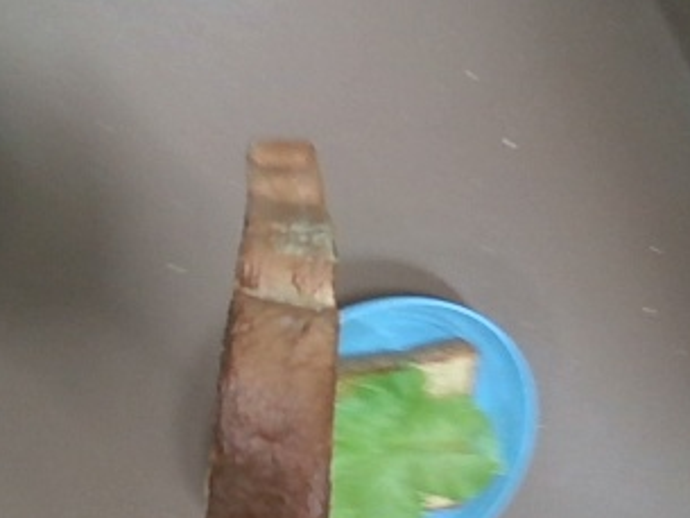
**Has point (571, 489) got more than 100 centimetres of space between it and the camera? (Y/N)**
N.

